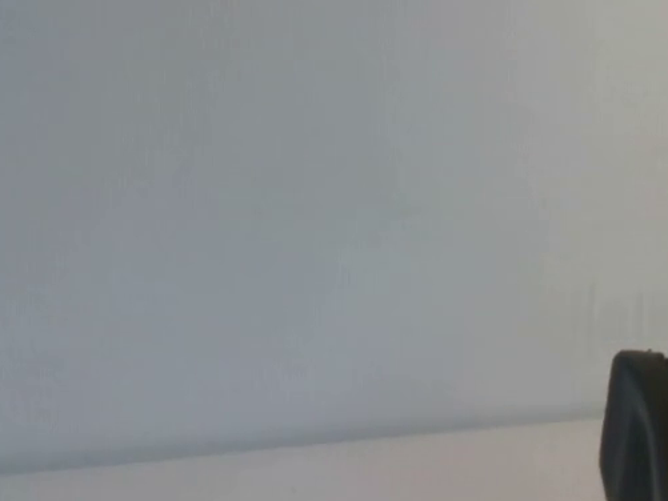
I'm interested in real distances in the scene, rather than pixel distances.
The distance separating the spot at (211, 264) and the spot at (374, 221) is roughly 14.2 centimetres.
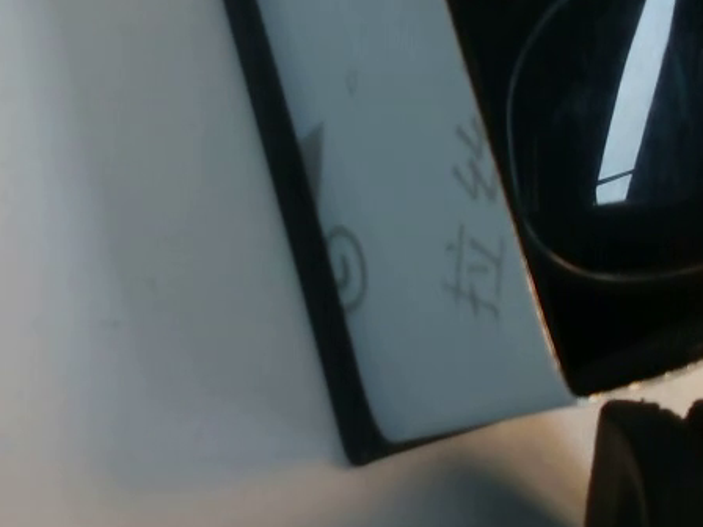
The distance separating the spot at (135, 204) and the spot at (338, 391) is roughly 3.3 centimetres.
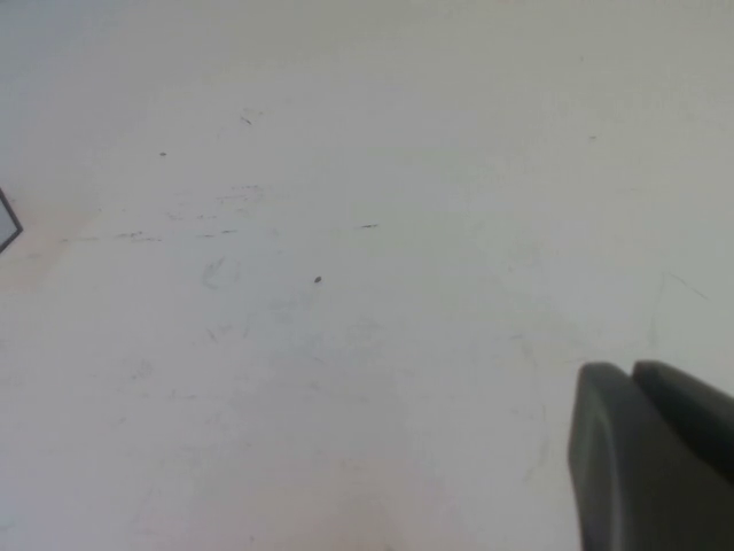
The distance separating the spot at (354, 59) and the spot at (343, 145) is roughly 14.1 centimetres.
